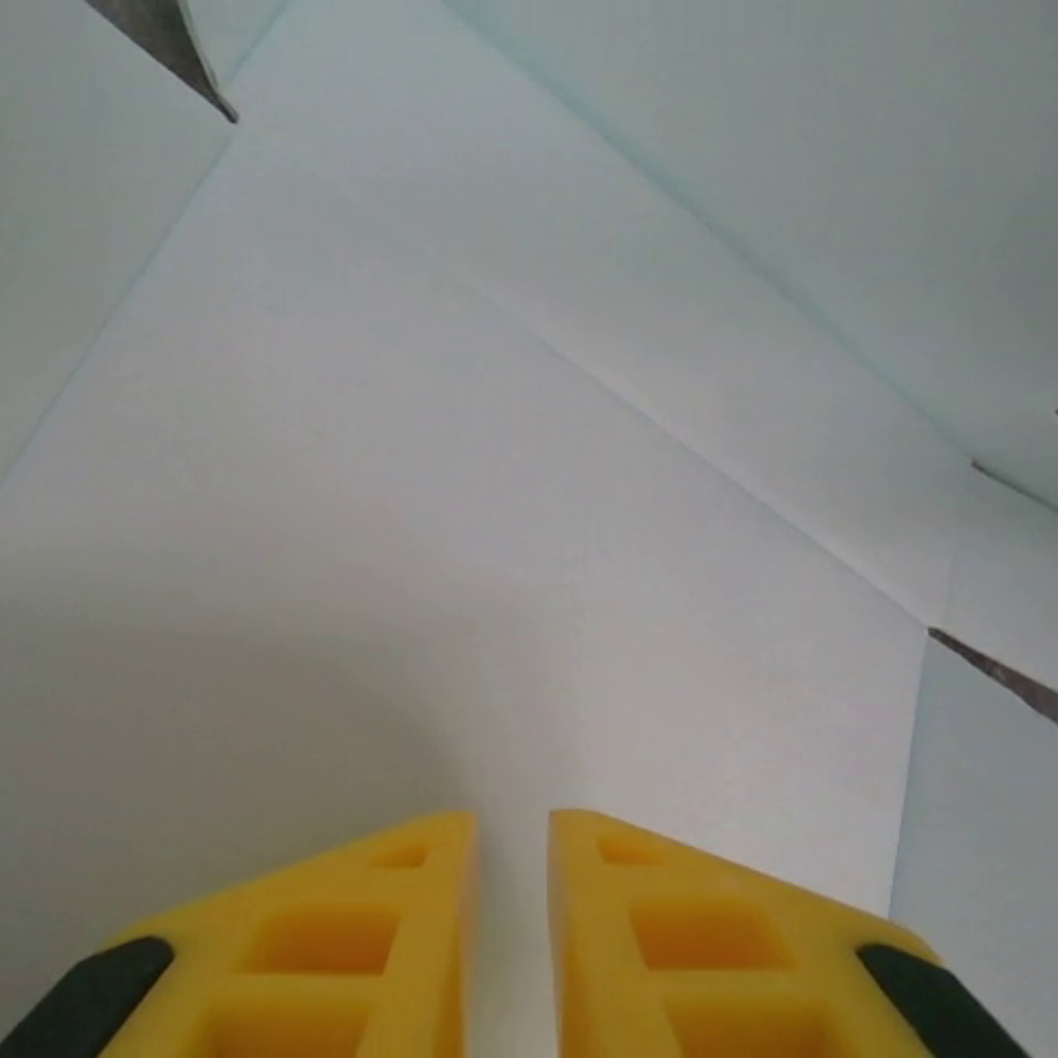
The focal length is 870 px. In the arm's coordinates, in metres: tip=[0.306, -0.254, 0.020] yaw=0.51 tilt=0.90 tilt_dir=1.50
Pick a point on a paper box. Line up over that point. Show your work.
Paper box: pixel (468, 486)
Spot straight below the gripper: (469, 846)
Offset right in the picture ≈ -0.001 m
Offset up in the picture ≈ 0.044 m
Picture right, in the arm's axes = (cos(yaw), sin(yaw)) = (cos(0.51), sin(0.51)) = (0.873, 0.488)
Picture up, in the arm's axes = (-sin(yaw), cos(yaw)) = (-0.488, 0.873)
Move = offset right * picture right + offset up * picture up = -0.001 * (0.873, 0.488) + 0.044 * (-0.488, 0.873) = (-0.022, 0.038) m
Target = tip + move = (0.306, -0.254) + (-0.022, 0.038) = (0.284, -0.216) m
Length of the move = sqrt((-0.022)^2 + 0.038^2) = 0.044 m
Lined up already (within 0.02 m)? 0.044 >= 0.02, so no
